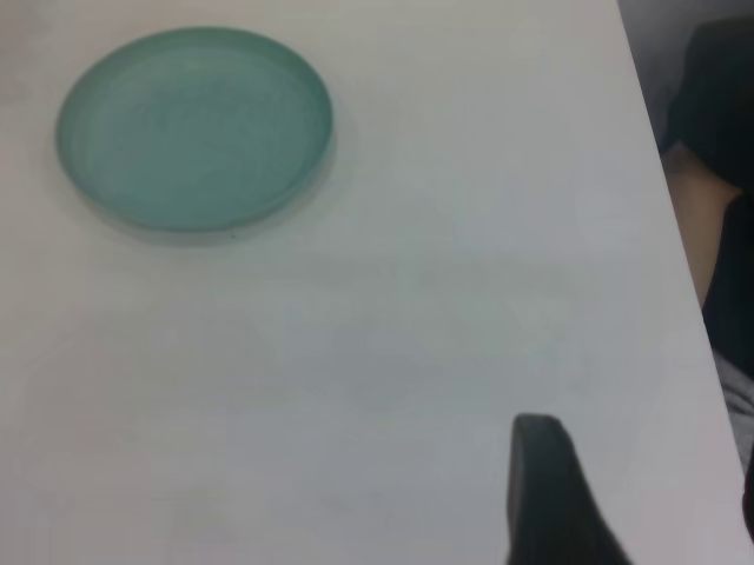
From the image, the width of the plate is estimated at 20.5 cm.
